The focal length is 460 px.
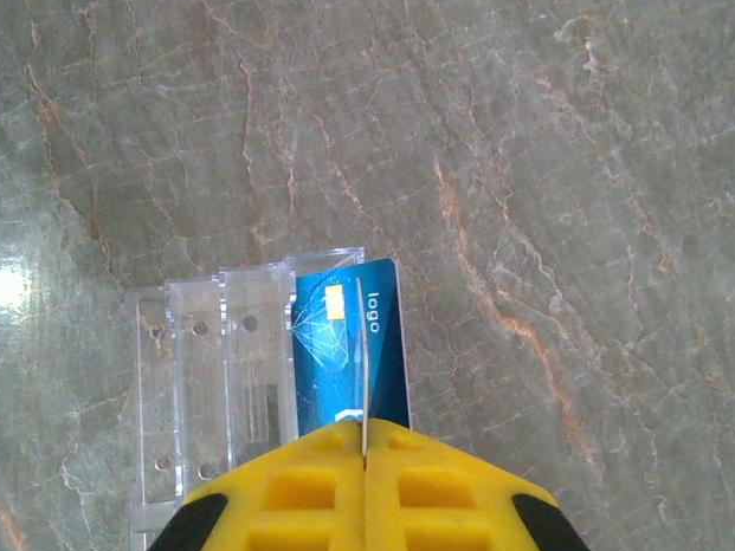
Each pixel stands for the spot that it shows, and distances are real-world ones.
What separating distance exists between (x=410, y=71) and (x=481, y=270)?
118mm

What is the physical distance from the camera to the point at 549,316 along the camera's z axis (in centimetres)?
25.1

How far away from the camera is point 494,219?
0.25m

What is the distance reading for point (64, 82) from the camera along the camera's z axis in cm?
23.3

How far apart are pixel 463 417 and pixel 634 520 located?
0.11 m

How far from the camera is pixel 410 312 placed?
242 millimetres

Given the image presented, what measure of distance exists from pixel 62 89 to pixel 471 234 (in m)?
0.23

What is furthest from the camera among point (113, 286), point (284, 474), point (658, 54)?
point (658, 54)

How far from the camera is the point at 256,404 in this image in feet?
0.74

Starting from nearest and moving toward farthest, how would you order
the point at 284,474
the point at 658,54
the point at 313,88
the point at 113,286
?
the point at 284,474 → the point at 113,286 → the point at 313,88 → the point at 658,54

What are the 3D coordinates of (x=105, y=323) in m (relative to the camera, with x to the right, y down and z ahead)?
(-0.127, 0.023, 0.223)

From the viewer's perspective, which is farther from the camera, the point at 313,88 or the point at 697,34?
the point at 697,34

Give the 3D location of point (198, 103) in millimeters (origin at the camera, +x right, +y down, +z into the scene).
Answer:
(-89, -90, 240)

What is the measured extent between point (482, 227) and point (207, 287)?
147mm

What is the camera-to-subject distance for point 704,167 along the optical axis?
27.3 cm

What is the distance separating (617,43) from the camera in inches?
10.83

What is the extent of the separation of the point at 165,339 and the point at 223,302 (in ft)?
0.11

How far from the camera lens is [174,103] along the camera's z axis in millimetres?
238

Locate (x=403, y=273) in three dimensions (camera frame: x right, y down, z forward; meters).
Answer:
(0.019, -0.001, 0.243)

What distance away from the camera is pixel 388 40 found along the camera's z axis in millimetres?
257

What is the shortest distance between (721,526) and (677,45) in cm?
28.0

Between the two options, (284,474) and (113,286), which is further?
(113,286)
